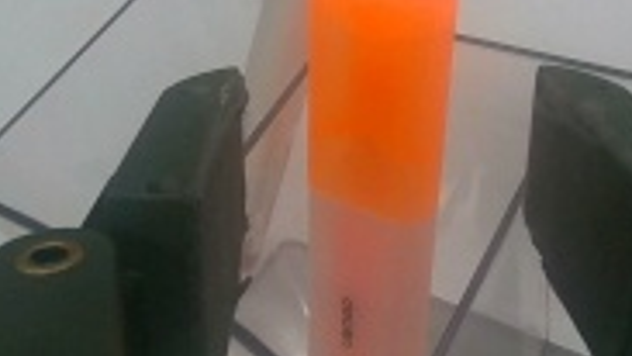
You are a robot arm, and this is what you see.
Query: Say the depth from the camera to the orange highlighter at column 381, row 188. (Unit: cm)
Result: 13.1 cm
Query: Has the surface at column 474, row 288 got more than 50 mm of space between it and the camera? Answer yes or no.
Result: yes
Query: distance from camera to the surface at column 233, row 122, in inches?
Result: 3.8 in
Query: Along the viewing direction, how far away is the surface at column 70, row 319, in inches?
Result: 2.6 in
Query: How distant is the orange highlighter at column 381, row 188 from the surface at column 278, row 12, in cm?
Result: 3.6 cm
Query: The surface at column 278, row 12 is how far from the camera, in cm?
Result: 13.2 cm
